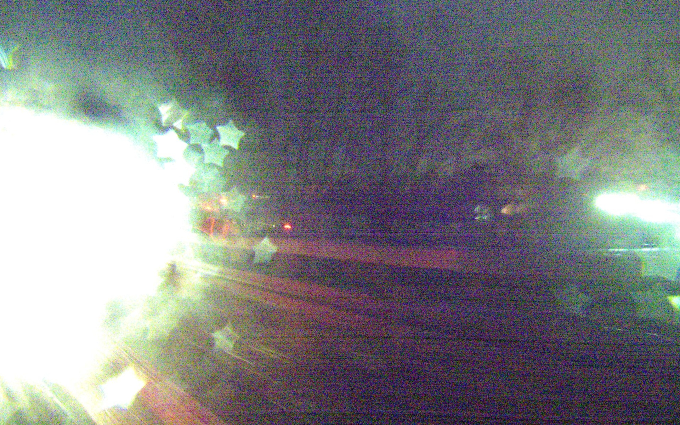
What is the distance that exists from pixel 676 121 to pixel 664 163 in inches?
92.4

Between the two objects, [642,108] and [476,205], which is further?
[476,205]

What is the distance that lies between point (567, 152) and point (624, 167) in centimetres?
195

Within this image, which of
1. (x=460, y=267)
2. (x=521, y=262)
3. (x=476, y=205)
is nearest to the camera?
(x=460, y=267)

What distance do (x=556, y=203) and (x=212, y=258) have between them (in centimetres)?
1565

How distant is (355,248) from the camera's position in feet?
154

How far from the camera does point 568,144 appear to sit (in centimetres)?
1492

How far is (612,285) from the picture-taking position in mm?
18998

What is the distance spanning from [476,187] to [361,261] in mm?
10617

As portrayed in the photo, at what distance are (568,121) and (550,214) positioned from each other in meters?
3.57

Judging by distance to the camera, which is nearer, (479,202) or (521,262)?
(479,202)

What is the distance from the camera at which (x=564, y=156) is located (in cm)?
1381

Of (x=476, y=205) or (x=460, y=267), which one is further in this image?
(x=476, y=205)

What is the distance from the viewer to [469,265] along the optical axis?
28589 mm

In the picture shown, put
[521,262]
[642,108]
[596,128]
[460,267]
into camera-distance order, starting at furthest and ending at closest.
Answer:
[521,262] → [460,267] → [596,128] → [642,108]

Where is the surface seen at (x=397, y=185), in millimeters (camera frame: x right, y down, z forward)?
(3320, -1313, 18798)

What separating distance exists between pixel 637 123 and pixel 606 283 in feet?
33.9

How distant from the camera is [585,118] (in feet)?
40.7

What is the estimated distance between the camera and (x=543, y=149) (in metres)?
15.3

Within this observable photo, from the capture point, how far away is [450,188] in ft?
72.0

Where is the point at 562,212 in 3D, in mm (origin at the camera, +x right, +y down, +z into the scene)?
(9636, 50, 14961)

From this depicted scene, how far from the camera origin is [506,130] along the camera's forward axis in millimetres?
13949

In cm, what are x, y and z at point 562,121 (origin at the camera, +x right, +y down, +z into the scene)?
(811, -310, 1259)
